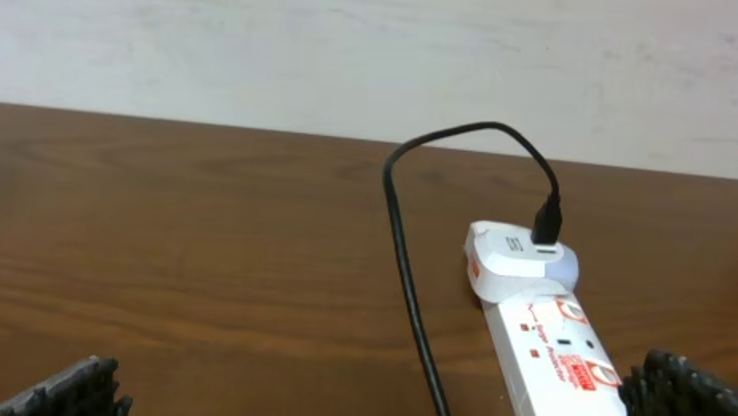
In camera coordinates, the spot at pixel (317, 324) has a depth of 34.4 cm.
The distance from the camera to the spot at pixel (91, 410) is 8.5 cm.
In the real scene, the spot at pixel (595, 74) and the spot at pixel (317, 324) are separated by 45.0 cm, point to point.
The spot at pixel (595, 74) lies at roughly 59.6 cm from the camera.
